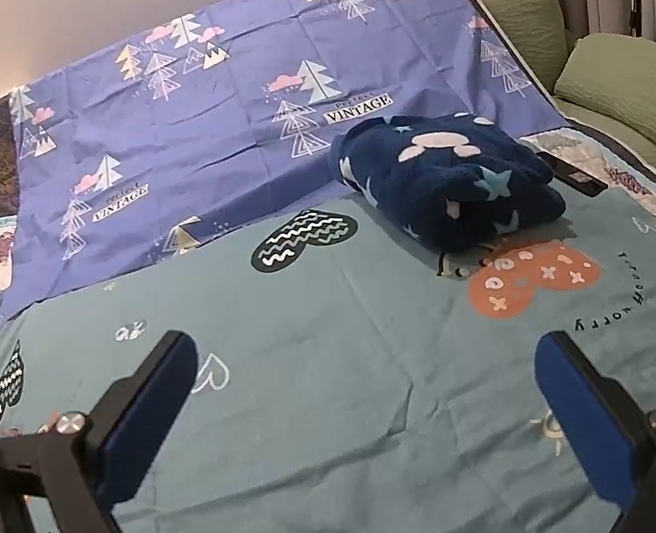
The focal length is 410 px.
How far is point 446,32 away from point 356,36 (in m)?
0.258

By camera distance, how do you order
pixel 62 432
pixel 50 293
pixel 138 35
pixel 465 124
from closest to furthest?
pixel 62 432 → pixel 465 124 → pixel 50 293 → pixel 138 35

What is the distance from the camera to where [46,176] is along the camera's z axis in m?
0.959

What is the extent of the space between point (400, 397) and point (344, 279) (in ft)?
0.558

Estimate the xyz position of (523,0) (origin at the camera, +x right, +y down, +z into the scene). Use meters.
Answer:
(0.620, -0.846, 0.998)

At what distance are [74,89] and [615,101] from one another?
1.562 meters

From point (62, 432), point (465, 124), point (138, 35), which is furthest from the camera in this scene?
point (138, 35)

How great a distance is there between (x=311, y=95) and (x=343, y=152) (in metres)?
0.408

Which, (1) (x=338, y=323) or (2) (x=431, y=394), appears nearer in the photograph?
(2) (x=431, y=394)

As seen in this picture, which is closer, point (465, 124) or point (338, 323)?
point (338, 323)

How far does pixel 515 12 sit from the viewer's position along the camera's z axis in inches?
39.36

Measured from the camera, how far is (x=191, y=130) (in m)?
0.915

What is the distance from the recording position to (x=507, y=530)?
7.71 inches

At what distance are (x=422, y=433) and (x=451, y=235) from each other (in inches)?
8.75

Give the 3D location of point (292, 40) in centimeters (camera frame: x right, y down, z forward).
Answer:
(-10.8, -60.7, 98.6)

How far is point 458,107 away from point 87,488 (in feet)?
3.222

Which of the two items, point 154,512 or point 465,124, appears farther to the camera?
point 465,124

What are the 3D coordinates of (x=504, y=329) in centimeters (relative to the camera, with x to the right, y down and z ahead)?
(15.3, 5.8, 33.2)

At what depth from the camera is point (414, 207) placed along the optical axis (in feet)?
1.374

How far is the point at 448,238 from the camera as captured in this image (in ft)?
1.377

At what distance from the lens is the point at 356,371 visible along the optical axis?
34.2cm

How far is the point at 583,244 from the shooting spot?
408 mm

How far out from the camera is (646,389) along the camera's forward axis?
237 millimetres
